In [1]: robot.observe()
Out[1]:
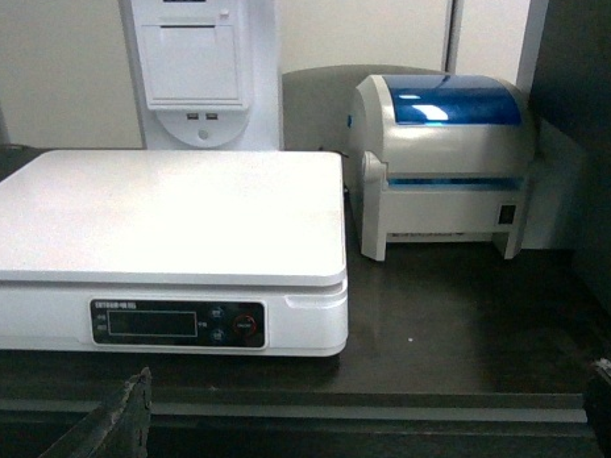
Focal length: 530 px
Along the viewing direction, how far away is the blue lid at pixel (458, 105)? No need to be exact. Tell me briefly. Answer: Approximately 53 cm.
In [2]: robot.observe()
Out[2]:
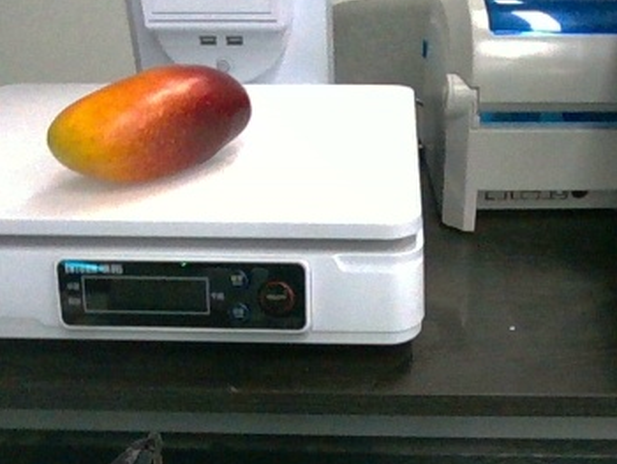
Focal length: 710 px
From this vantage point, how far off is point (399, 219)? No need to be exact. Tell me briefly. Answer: About 36 cm from the camera.
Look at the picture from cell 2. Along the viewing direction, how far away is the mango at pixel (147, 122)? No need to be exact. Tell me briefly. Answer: Its depth is about 39 cm.
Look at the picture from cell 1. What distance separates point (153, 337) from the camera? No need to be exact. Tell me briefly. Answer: 40 cm.
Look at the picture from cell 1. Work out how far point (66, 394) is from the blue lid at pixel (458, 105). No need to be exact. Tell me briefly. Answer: Around 43 cm.
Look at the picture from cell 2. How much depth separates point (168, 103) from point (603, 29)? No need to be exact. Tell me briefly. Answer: Something like 9 cm.
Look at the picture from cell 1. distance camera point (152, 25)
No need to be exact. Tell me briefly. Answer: The depth is 61 cm.
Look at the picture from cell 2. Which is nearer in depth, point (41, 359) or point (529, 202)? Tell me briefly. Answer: Going with point (41, 359).
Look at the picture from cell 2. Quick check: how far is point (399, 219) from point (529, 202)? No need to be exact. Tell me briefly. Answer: 23 cm or so.
